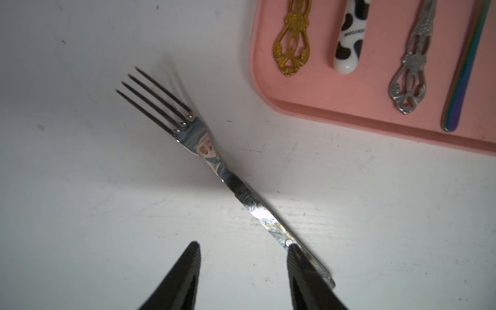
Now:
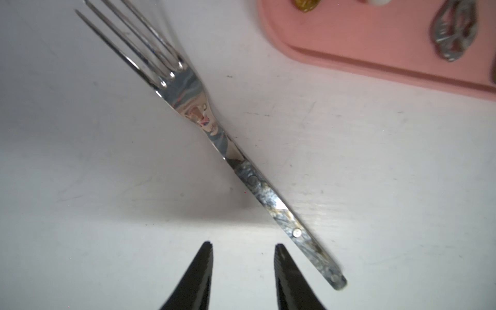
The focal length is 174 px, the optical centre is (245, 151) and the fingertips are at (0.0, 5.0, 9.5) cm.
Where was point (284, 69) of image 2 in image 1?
[272, 116]
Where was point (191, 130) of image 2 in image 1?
[197, 163]
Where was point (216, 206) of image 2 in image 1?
[216, 224]
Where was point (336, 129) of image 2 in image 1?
[315, 163]
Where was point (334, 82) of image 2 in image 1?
[313, 127]
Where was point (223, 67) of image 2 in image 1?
[224, 114]
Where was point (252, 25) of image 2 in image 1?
[247, 84]
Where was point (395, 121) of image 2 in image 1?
[364, 158]
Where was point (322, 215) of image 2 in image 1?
[305, 234]
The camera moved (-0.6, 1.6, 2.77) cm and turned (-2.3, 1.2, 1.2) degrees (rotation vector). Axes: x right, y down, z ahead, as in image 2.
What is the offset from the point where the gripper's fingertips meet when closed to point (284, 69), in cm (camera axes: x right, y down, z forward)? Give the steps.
In image 1: (272, 116)
Lens distortion: small
Corrected for the turn = (272, 116) rotated by (2.3, -1.2, -1.2) degrees = (268, 108)
Disparity in y = 108 - 69 = 39 px
Pixels from centre = 108 - 151 = -43 px
Depth = (focal length * move down - pixels from centre * move ahead) / disparity = (174 * 1.6 - (-43) * 2.77) / 39 = (278.4 - (-119.11)) / 39 = 397.51 / 39 = 10.2 cm
Right of the camera: about 2.3 cm
Down from the camera: about -4.5 cm
From the fingertips = (right, down, depth) - fingertips = (2.3, -4.5, 10.2) - (0.0, 5.0, 9.5) = (2.3, -9.5, 0.7) cm
Would the fingertips close on that exact spot? no
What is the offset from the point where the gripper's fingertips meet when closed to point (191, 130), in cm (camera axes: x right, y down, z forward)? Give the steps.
In image 1: (197, 163)
Lens distortion: small, but non-square pixels can throw off triangulation
Depth: about 11.1 cm
Right of the camera = (x - centre x) * depth / focal length = (191 - 245) * 11.1 / 174 = -3.4 cm
Down from the camera = (y - centre y) * depth / focal length = (130 - 151) * 11.1 / 174 = -1.3 cm
From the fingertips = (right, down, depth) - fingertips = (-3.4, -1.3, 11.1) - (0.0, 5.0, 9.5) = (-3.4, -6.3, 1.6) cm
Would the fingertips close on that exact spot? no
